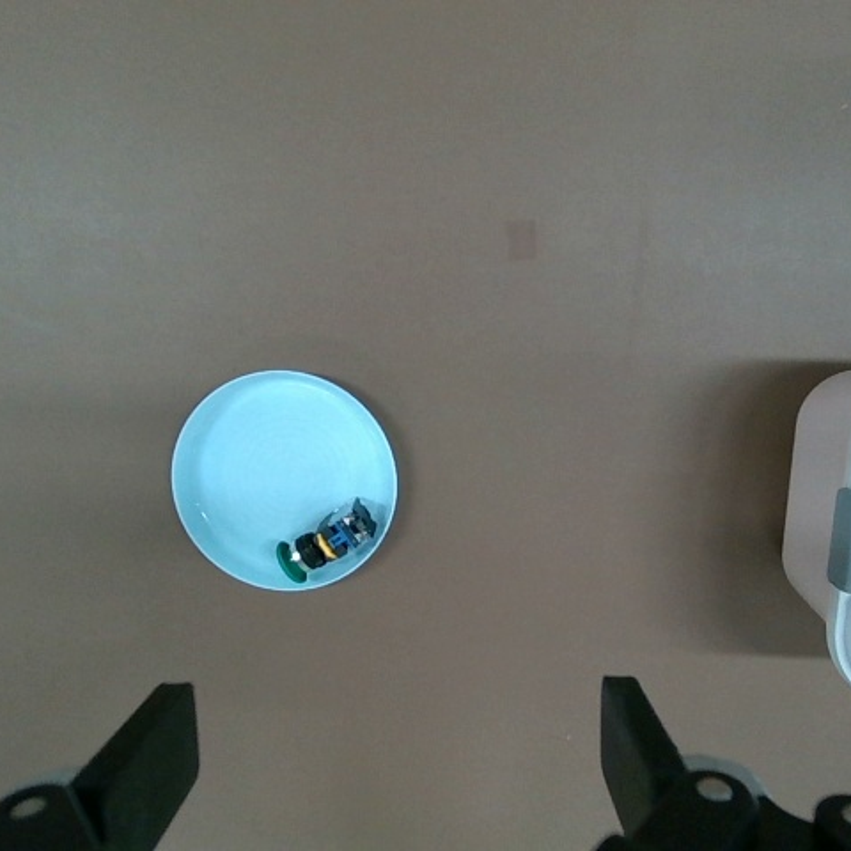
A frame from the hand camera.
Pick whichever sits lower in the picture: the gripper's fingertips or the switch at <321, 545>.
the gripper's fingertips
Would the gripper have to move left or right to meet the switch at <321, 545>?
left
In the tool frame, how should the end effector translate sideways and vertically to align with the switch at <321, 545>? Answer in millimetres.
left by 90 millimetres; down by 60 millimetres
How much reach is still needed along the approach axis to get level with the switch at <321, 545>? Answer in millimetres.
379 millimetres
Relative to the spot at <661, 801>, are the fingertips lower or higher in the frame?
higher
